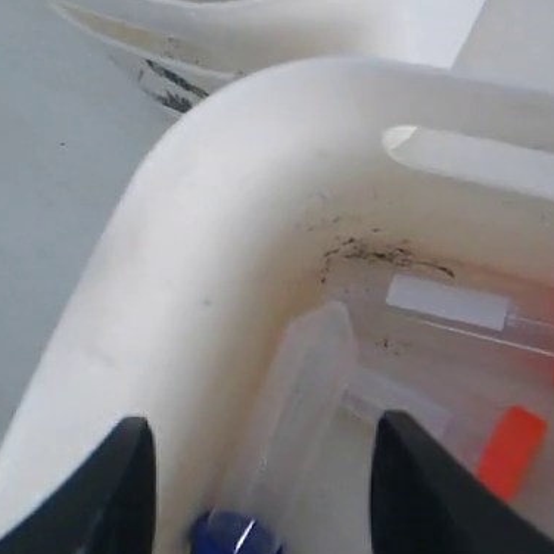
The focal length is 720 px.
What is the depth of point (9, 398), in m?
0.355
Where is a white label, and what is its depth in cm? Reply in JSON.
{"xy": [482, 310], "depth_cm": 28.6}
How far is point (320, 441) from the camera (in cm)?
30.5
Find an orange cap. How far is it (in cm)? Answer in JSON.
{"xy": [512, 450], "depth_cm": 25.9}
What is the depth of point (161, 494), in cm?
27.8
